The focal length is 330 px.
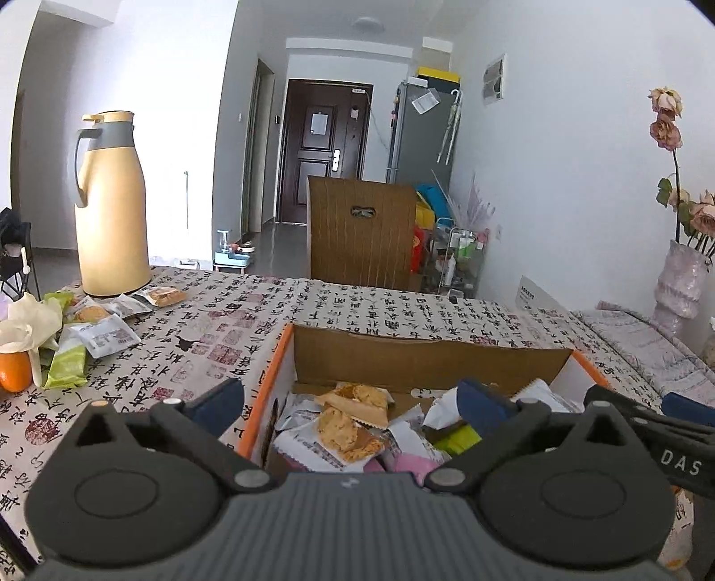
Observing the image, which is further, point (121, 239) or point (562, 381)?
point (121, 239)

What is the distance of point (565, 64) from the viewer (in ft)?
3.227

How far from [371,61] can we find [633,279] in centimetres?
438.2

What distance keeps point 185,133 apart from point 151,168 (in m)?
0.428

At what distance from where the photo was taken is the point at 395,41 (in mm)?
3249

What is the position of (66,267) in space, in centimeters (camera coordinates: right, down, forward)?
(-270.7, -29.6, 230.7)

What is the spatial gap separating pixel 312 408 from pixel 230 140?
292.6 centimetres

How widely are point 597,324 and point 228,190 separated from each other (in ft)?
9.658

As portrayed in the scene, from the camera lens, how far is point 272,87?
3.360m

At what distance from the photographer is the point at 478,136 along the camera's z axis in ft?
6.999

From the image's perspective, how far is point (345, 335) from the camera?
0.321 m

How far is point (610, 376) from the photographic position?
1.311 feet

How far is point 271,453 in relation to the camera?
230mm

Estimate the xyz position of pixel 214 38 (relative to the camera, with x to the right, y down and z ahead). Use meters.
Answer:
(-1.092, -2.082, 1.891)

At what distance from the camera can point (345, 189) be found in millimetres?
1089

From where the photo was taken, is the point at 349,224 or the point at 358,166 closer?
the point at 349,224

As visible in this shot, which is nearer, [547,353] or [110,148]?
[547,353]

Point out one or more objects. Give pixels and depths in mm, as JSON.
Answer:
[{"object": "open cardboard box", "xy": [357, 357], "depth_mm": 331}, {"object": "orange cracker packet", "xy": [349, 434], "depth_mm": 229}, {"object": "tall yellow thermos", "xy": [112, 210], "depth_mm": 418}]
